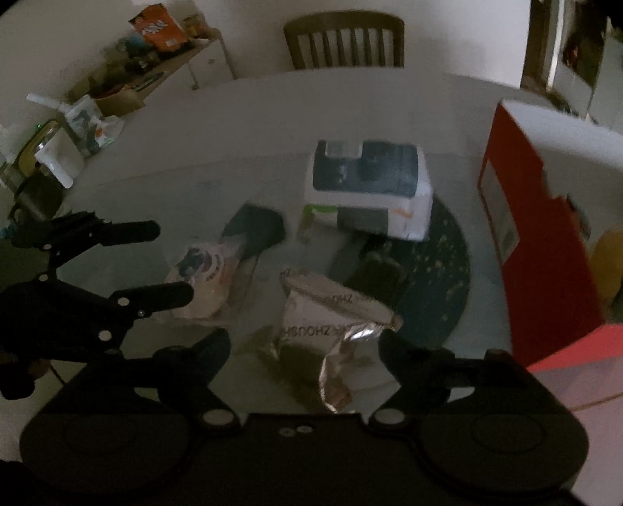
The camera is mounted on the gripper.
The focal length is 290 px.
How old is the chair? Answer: The photo can't show how old the chair is.
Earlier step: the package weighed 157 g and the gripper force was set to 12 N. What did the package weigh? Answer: The package weighed 157 g.
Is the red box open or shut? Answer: The red box is open at the top.
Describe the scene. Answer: A dim room is seen from above a pale table holding several packages, including a shiny silver wrapper and a white and dark pack. A red box stands on the right, and black gripper parts fill the bottom and left edges. A chair and a cluttered cabinet are in the background.
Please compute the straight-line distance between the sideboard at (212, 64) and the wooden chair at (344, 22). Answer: Around 52.5 centimeters.
